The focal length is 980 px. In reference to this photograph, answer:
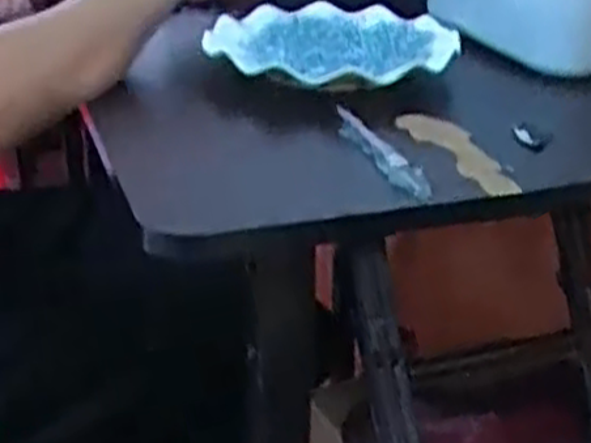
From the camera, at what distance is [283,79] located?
0.654 meters

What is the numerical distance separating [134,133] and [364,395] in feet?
1.154

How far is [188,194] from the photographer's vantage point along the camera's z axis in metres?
0.762

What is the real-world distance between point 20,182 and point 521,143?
1.090ft

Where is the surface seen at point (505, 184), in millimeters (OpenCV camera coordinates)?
(118, -21, 546)

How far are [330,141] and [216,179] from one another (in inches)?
3.86

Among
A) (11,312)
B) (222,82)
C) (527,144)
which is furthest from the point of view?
(11,312)

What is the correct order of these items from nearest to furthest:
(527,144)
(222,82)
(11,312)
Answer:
(527,144)
(222,82)
(11,312)

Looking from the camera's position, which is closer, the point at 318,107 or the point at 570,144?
the point at 570,144

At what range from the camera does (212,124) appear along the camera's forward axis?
2.262ft

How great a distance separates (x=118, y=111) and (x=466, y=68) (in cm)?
25.4

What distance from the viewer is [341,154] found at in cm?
71.0

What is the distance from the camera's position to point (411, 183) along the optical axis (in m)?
0.525

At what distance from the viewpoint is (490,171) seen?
0.559 meters

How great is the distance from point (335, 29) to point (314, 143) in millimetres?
111

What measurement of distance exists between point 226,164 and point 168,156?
0.145 ft

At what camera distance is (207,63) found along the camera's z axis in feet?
2.394

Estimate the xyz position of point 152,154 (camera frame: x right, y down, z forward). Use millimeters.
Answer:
(-103, -48, 711)

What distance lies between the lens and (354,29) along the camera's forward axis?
79.5cm

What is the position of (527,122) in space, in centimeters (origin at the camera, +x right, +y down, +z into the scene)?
(15.6, -6.7, 65.2)

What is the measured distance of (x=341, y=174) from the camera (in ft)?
2.394

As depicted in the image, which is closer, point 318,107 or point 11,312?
point 318,107

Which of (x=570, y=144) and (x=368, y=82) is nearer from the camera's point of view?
(x=570, y=144)
